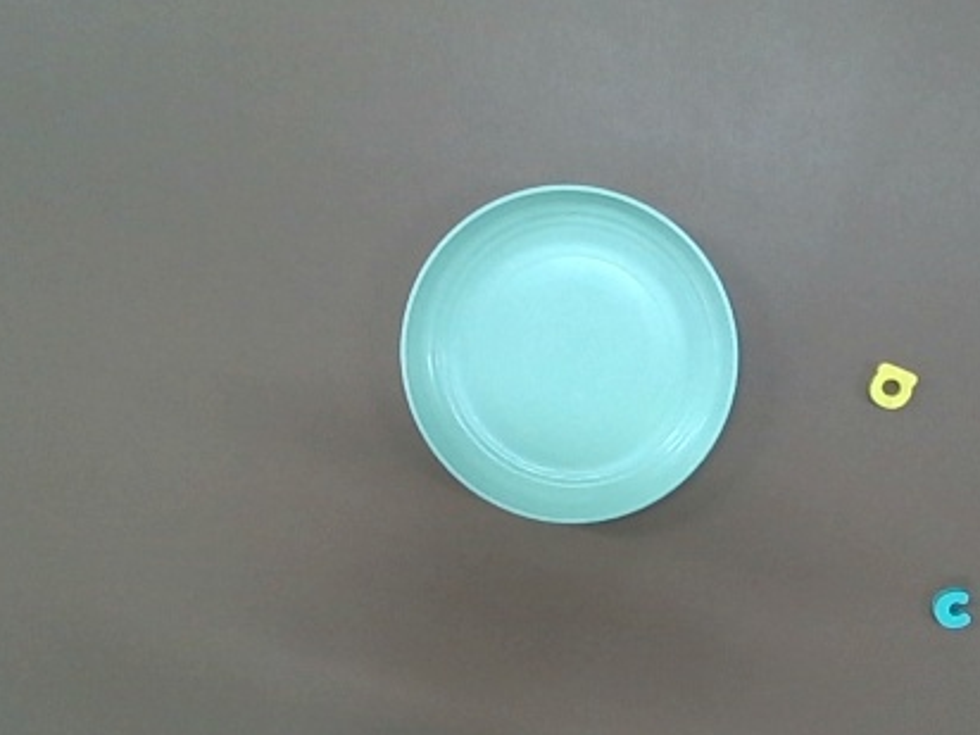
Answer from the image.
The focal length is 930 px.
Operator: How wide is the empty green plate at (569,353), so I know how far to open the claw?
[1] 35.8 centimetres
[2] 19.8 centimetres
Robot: 2
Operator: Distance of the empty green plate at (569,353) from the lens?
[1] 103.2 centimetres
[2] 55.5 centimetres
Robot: 2
